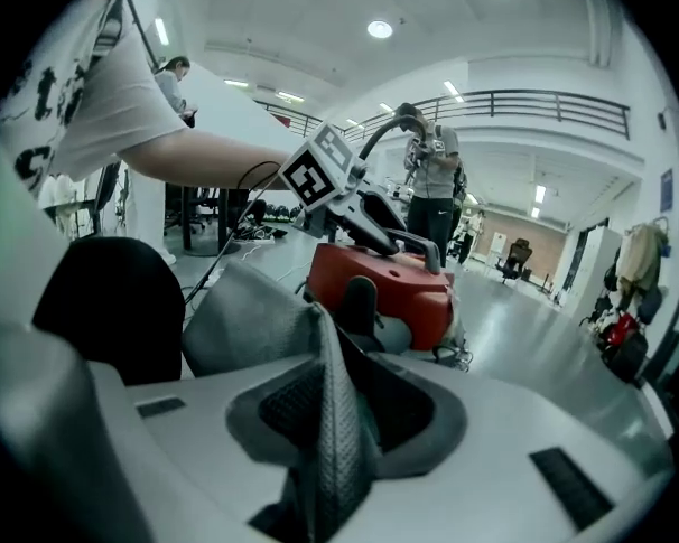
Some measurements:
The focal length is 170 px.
<question>Measure the straight-line distance from the spot at pixel (x=480, y=281) to the hall at (x=435, y=187). A rough figure will do. Tell me briefly.</question>
<answer>Just about 1762 mm.</answer>
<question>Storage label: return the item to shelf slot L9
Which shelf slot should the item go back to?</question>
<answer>It should go back to shelf slot L9.</answer>
<question>Distance of the hall at (x=435, y=187) from the lens? A rough figure will do. Tell me briefly.</question>
<answer>Approximately 1110 mm.</answer>
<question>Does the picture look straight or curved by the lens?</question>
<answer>It looks strongly curved, as if taken through a fisheye lens, with dark corners.</answer>
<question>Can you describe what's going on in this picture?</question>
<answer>In a large white indoor space with railings above, a person's arm reaches towards a device with a black-and-white square marker near a red object, while other people stand in the background.</answer>
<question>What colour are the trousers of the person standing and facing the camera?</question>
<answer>The trousers look dark, close to black.</answer>
